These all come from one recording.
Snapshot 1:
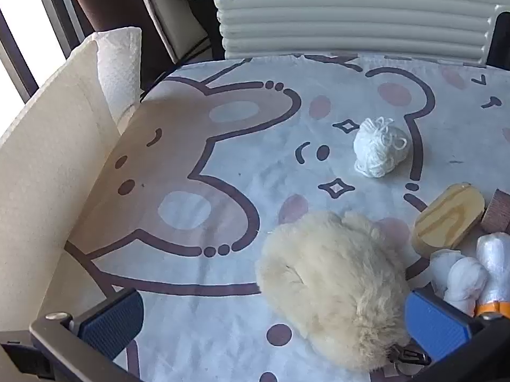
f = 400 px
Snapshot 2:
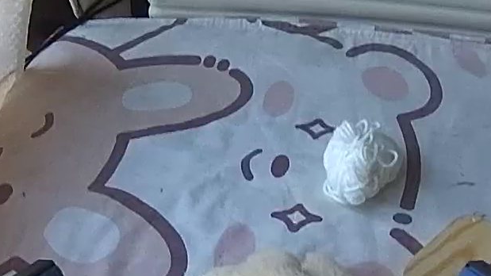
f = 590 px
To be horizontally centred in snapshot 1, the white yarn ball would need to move left.
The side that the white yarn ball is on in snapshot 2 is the right.
